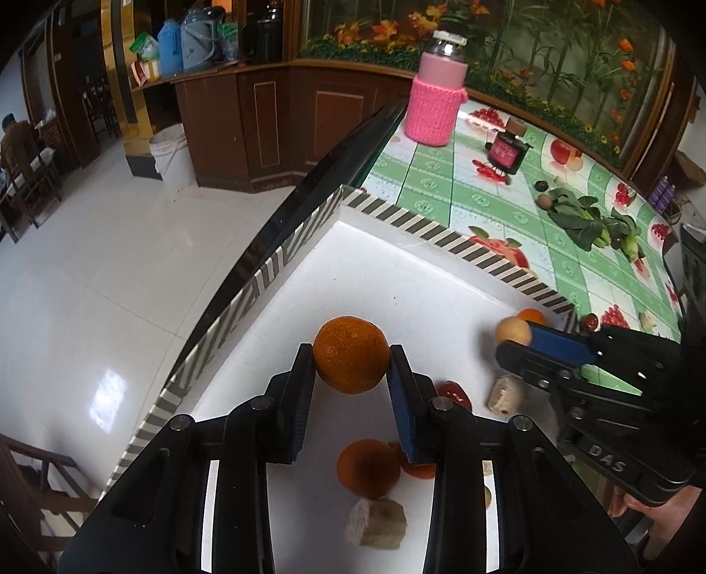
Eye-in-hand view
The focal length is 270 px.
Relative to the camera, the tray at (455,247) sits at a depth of 198 mm.
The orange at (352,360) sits 102 mm from the camera.
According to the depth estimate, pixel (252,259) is 203 mm from the camera.
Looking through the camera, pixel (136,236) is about 1169 mm away.
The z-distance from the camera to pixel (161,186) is 1432 mm.
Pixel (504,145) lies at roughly 332 mm from the camera.
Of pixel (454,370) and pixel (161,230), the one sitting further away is pixel (161,230).
